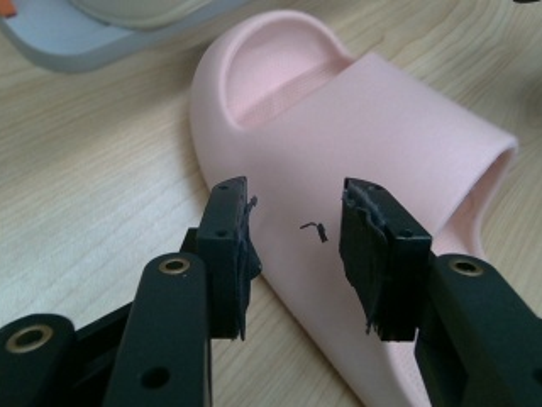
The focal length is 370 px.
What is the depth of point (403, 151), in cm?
13.4
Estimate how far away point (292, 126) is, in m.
0.147
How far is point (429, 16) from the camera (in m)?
0.308
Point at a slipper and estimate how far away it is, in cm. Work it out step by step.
Location: (312, 116)
Endpoints: (278, 293), (407, 76)
Span in pixels = √((407 - 278)² + (293 - 76)²) = 252 px
Actual span ≈ 10.9 cm
Depth = focal length · actual span / span in pixels = 370 · 10.9 / 252 = 16.0 cm
